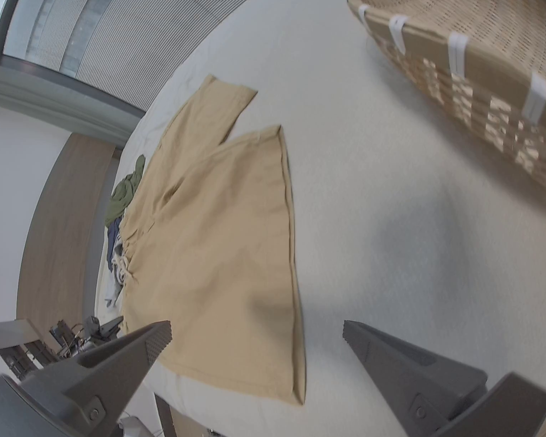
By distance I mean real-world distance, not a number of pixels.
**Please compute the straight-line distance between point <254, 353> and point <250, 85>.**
331 millimeters.

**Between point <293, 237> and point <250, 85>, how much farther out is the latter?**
103 millimeters.

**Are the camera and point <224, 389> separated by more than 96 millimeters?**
Yes.

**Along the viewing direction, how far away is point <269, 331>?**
129 millimeters.

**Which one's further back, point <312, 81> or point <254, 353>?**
Point <312, 81>.

